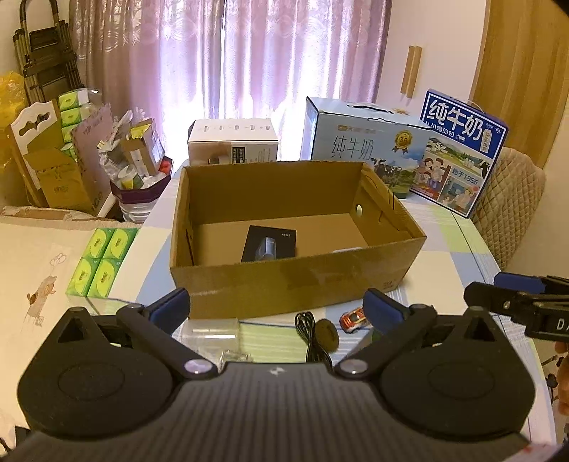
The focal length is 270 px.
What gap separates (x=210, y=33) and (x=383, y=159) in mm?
1136

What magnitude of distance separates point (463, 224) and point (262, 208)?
20.45 inches

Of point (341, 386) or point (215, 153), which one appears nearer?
point (341, 386)

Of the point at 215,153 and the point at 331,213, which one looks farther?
the point at 331,213

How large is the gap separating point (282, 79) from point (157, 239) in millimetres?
1181

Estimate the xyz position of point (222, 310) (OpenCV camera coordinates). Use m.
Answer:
(-0.072, 0.110, 0.328)

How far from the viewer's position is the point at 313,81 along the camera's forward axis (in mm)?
1266

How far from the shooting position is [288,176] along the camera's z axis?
1.513ft

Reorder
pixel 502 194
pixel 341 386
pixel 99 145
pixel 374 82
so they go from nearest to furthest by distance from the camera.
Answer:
pixel 341 386 → pixel 502 194 → pixel 99 145 → pixel 374 82

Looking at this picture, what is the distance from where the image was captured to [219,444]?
0.036 metres

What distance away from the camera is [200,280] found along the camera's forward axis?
277mm

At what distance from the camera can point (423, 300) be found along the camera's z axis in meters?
0.396

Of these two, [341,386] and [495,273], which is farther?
[495,273]

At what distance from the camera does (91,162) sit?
2.893 ft

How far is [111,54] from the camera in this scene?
1.090 m

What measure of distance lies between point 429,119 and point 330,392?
0.657 m

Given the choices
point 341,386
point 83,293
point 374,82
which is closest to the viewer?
point 341,386

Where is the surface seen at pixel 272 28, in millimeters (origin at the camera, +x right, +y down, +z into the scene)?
(-26, -998, 1071)

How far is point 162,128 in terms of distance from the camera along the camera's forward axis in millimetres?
1419

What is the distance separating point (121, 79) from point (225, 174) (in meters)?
1.379

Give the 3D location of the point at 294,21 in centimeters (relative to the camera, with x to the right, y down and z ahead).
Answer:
(8.9, -105.0, 106.4)

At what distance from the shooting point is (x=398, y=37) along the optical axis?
34.84 inches

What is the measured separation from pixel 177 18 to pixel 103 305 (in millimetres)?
1376
